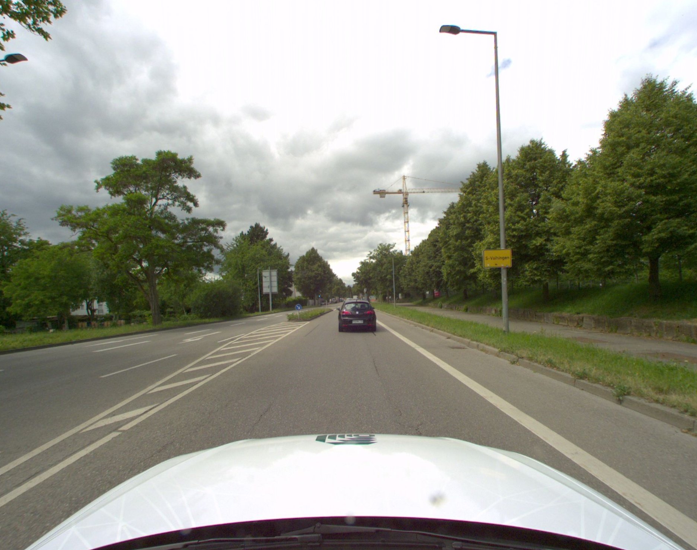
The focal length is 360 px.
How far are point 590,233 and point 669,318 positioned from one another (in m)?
4.26

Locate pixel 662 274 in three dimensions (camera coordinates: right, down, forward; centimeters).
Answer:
(1573, 3, 1859)

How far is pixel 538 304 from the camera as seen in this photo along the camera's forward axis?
24.6 meters

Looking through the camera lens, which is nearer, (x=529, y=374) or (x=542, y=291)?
(x=529, y=374)

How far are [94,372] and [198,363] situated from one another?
6.93 ft

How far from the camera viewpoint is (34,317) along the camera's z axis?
51227 millimetres

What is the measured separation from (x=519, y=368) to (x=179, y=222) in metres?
24.6

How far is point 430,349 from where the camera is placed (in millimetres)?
10146

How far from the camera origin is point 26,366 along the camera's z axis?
9.00m

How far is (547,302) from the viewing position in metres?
24.0

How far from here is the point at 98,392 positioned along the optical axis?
592 cm

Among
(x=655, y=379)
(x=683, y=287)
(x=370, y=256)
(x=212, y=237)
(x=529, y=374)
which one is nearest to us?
(x=655, y=379)

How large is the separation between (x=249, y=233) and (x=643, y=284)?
57111mm

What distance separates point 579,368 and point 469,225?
2778cm

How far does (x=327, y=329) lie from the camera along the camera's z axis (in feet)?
56.4

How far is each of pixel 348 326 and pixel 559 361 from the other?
31.2 ft

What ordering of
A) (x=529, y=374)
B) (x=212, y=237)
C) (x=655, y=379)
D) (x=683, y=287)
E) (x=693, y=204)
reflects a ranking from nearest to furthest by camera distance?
(x=655, y=379) < (x=529, y=374) < (x=693, y=204) < (x=683, y=287) < (x=212, y=237)

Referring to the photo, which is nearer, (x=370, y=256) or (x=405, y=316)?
(x=405, y=316)

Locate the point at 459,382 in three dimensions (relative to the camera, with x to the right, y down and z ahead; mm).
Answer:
(1889, 1832, 6161)

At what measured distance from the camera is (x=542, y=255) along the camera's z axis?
2175 cm

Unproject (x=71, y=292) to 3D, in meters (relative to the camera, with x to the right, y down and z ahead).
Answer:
(-42.11, 2.69, 53.80)

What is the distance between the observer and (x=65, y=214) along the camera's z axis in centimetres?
2140

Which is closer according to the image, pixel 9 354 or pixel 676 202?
pixel 9 354
